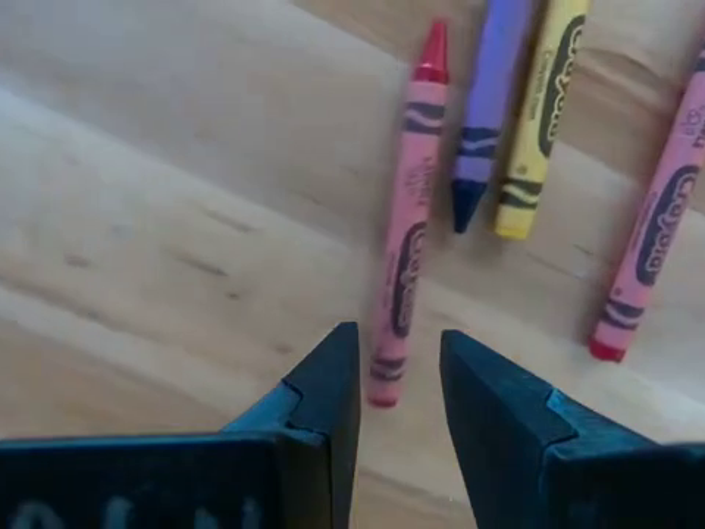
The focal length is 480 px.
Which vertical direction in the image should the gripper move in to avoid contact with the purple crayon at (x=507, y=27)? down
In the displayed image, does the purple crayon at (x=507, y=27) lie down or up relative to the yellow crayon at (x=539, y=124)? up
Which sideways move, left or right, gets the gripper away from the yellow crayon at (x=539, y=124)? left
